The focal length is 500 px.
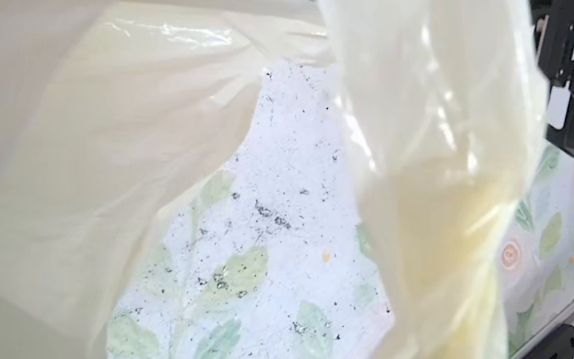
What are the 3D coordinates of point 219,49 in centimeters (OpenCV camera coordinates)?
(-4.3, -8.5, 35.6)

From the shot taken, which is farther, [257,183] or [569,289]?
[569,289]

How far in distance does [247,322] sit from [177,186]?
0.100m

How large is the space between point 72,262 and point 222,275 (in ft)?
0.283

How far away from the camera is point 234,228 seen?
36.3 centimetres

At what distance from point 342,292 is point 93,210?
18.0 cm

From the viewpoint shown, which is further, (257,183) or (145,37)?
(257,183)

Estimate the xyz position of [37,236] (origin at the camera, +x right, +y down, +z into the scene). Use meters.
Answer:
(-0.133, 0.028, 0.321)

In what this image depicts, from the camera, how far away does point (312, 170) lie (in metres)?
0.385

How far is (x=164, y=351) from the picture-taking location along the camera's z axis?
347 millimetres

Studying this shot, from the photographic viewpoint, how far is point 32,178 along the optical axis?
32.0 centimetres

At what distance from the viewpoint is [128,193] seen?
1.108ft

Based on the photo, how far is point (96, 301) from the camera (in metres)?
0.333

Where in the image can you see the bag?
(421,88)

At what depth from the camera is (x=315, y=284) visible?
0.386 metres

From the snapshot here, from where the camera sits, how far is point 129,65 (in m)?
0.336

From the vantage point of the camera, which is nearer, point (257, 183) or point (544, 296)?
point (257, 183)

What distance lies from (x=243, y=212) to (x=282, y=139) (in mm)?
56
